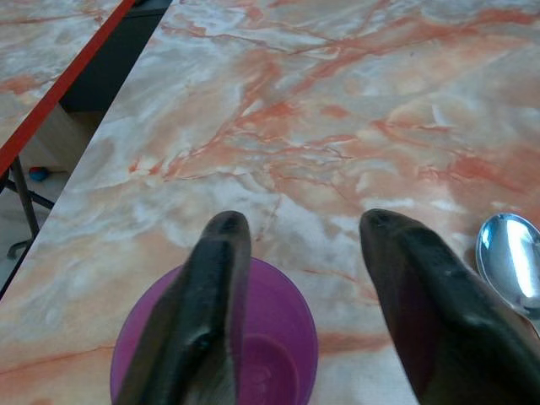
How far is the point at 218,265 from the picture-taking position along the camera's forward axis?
68mm

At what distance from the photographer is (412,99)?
1.051ft

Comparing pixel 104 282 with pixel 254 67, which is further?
pixel 254 67

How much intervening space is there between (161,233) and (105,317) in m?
0.068

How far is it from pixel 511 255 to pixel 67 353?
0.886 ft

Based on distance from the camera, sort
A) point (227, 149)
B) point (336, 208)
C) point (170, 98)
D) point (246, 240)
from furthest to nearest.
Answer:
point (170, 98)
point (227, 149)
point (336, 208)
point (246, 240)

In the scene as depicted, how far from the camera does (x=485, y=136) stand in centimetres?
27.9

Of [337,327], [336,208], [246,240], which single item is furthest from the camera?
[336,208]

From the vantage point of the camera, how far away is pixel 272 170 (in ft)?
0.932

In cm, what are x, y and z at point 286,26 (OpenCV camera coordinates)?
(2.2, -23.3, 45.5)

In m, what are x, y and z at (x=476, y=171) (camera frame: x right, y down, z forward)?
(0.155, -0.022, 0.256)

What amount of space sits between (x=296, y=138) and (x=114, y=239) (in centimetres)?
17.2

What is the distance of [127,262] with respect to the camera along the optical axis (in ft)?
0.805

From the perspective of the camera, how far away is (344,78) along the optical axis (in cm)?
35.7

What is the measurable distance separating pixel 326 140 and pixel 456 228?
0.125m

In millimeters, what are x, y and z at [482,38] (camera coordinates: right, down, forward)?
(234, -180, 375)

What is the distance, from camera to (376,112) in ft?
1.031

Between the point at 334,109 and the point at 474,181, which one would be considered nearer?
the point at 474,181

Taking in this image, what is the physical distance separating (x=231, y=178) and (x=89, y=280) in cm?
12.9

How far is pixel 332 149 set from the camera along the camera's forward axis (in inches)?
11.45

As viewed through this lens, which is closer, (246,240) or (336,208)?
(246,240)

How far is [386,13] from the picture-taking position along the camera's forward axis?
443mm

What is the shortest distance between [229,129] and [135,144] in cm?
9.4
